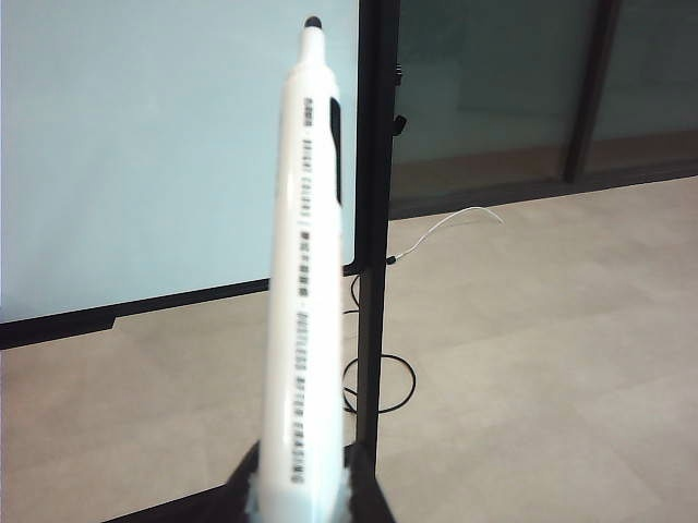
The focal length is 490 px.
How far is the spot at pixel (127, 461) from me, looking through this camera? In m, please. 1.164 metres
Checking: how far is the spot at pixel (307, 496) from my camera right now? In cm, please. 7.8 centimetres
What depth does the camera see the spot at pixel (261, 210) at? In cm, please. 53.8 centimetres
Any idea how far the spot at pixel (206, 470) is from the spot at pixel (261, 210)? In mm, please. 841 millimetres
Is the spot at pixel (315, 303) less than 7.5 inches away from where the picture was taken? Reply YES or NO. YES
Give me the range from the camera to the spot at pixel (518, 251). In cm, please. 207.8 centimetres
